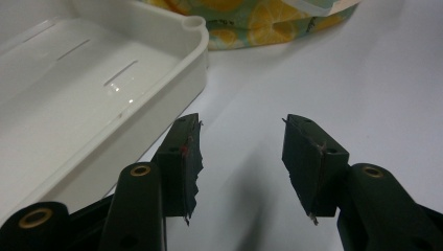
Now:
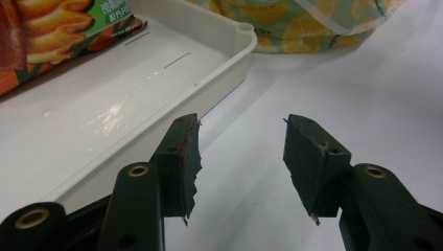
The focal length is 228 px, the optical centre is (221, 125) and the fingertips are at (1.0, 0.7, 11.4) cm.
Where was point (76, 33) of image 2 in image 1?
out of view
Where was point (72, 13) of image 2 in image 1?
out of view
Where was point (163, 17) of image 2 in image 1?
[103, 19]
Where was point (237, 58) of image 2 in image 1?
[189, 60]
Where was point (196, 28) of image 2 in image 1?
[141, 29]
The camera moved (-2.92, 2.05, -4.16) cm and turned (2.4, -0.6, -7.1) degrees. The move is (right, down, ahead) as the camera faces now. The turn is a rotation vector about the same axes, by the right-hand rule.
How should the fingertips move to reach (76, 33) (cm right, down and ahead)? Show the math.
In image 1: out of view, so can't triangulate
Estimated depth ≈ 19.2 cm
Right of the camera ≈ -12.4 cm
Down from the camera ≈ -7.8 cm
From the fingertips = (right, down, depth) - fingertips = (-12.4, -7.8, 19.2) - (1.0, 0.7, 11.4) = (-13.4, -8.5, 7.8) cm
Between the fingers? no
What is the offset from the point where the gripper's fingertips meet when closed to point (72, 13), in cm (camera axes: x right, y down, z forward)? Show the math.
In image 1: out of view, so can't triangulate
Estimated depth ≈ 18.2 cm
Right of the camera ≈ -12.1 cm
Down from the camera ≈ -9.1 cm
From the fingertips = (right, down, depth) - fingertips = (-12.1, -9.1, 18.2) - (1.0, 0.7, 11.4) = (-13.1, -9.8, 6.8) cm
Between the fingers? no
